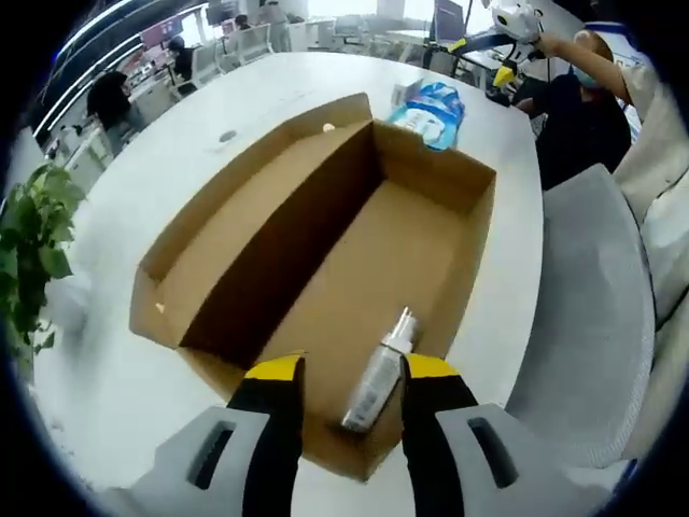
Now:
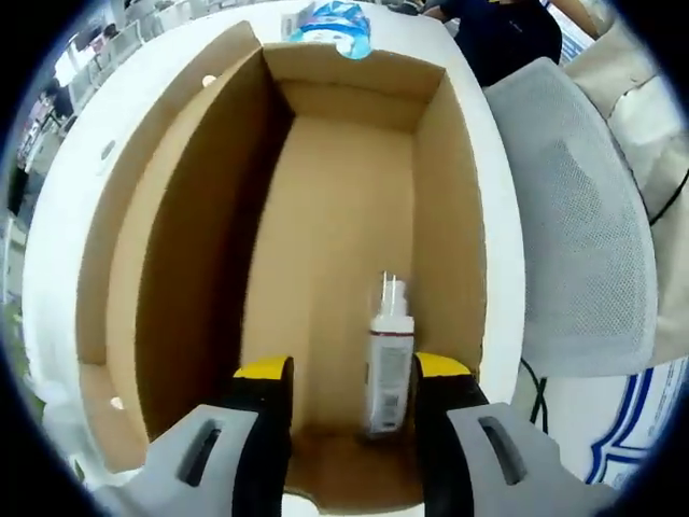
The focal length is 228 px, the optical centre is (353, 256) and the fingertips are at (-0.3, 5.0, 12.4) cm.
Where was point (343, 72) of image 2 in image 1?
[424, 158]
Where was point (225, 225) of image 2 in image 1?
[309, 239]
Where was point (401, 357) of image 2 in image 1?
[392, 367]
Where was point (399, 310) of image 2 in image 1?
[405, 336]
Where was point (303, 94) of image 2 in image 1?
[393, 164]
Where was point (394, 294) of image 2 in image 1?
[406, 324]
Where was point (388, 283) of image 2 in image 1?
[405, 316]
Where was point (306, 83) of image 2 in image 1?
[397, 157]
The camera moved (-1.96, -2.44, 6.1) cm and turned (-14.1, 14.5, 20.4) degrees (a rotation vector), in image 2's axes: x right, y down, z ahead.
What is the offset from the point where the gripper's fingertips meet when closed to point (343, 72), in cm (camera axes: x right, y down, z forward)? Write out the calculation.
Same point in image 1: (424, 158)
Lens distortion: too large to triangulate
Depth ≈ 14.2 cm
Right of the camera ≈ -0.7 cm
Down from the camera ≈ -15.1 cm
From the fingertips = (right, down, depth) − fingertips = (-0.7, -15.1, 14.2) − (-0.3, 5.0, 12.4) = (-0.4, -20.1, 1.8) cm
Between the fingers? no
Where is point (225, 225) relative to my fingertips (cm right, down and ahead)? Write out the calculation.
Same point in image 1: (309, 239)
Lens distortion: too large to triangulate
Depth ≈ 14.1 cm
Right of the camera ≈ -9.0 cm
Down from the camera ≈ -2.2 cm
From the fingertips = (right, down, depth) − fingertips = (-9.0, -2.2, 14.1) − (-0.3, 5.0, 12.4) = (-8.7, -7.2, 1.7) cm
Between the fingers? no
